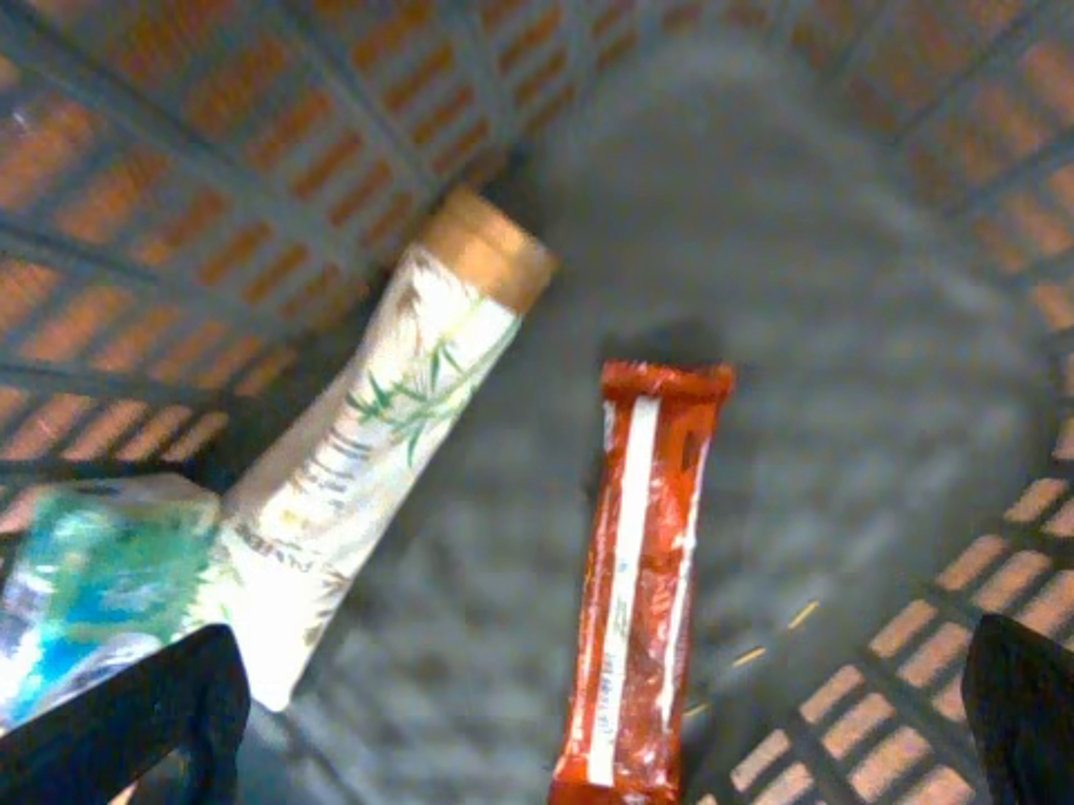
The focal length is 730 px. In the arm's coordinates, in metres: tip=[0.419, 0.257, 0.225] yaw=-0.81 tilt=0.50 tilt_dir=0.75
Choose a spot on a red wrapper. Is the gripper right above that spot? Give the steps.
Red wrapper: at (616, 768)
Going straight down, the gripper lands at: (604, 517)
Gap right in the picture: about 0.005 m
Gap up in the picture: about -0.093 m
Picture right, in the arm's axes = (cos(yaw), sin(yaw)) = (cos(-0.81), sin(-0.81)) = (0.689, -0.724)
Picture up, in the arm's axes = (-sin(yaw), cos(yaw)) = (0.724, 0.689)
Move = gap right * picture right + gap up * picture up = 0.005 * (0.689, -0.724) + (-0.093) * (0.724, 0.689) = (-0.064, -0.068) m
Target = tip + move = (0.419, 0.257) + (-0.064, -0.068) = (0.355, 0.189) m
Distance to move = sqrt((-0.064)^2 + (-0.068)^2) = 0.093 m
Lined up (within 0.02 m)? 0.093 >= 0.02, so no
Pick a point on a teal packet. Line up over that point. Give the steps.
Teal packet: at (99, 593)
Going straight down, the gripper lands at: (604, 517)
Gap right in the picture: about -0.157 m
Gap up in the picture: about -0.021 m
Picture right, in the arm's axes = (cos(yaw), sin(yaw)) = (cos(-0.81), sin(-0.81)) = (0.689, -0.724)
Picture up, in the arm's axes = (-sin(yaw), cos(yaw)) = (0.724, 0.689)
Move = gap right * picture right + gap up * picture up = -0.157 * (0.689, -0.724) + (-0.021) * (0.724, 0.689) = (-0.123, 0.099) m
Target = tip + move = (0.419, 0.257) + (-0.123, 0.099) = (0.296, 0.356) m
Distance to move = sqrt((-0.123)^2 + 0.099^2) = 0.158 m
Lined up to begin with (within 0.02 m)? 0.158 >= 0.02, so no
